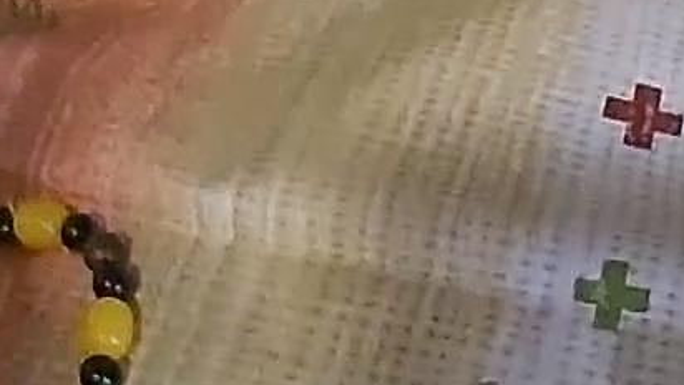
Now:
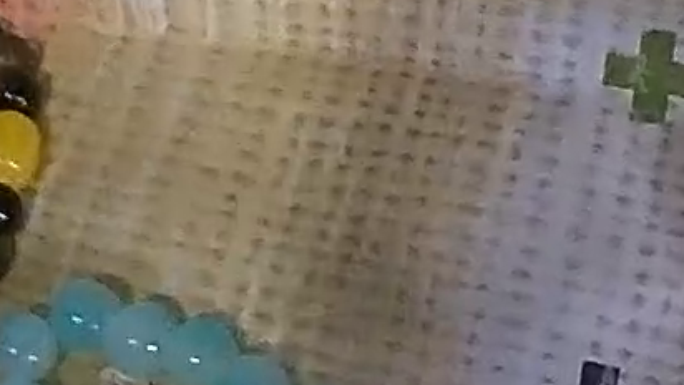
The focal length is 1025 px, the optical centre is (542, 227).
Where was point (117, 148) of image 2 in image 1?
[196, 332]
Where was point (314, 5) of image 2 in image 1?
[354, 228]
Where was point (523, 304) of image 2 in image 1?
out of view
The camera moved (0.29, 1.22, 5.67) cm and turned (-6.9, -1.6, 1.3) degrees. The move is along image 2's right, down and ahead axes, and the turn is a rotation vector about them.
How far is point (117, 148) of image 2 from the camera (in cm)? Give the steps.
Match in image 1: (196, 332)
Lens distortion: too large to triangulate
Depth by eye ≈ 16.6 cm
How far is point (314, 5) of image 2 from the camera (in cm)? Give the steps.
Match in image 1: (354, 228)
Lens distortion: too large to triangulate
Depth by eye ≈ 17.6 cm
